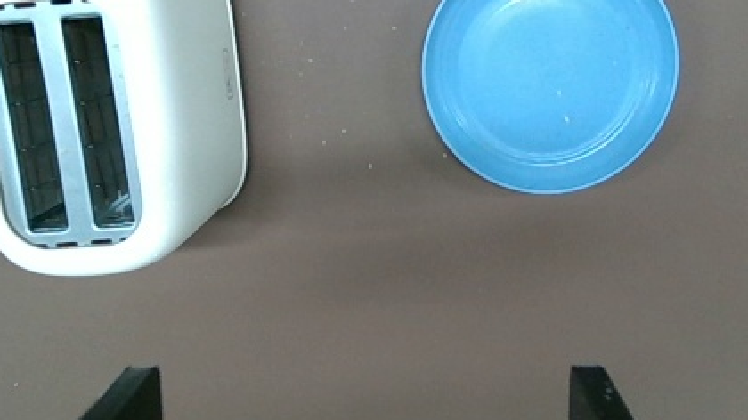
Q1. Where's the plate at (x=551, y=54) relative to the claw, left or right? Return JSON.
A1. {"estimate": "right"}

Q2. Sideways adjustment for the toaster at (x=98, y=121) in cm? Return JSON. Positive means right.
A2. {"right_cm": -18.4}

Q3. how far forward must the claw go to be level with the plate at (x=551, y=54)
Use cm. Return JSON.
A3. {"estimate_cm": 39.4}

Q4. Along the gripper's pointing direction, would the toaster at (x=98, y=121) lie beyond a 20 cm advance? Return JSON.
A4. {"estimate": true}

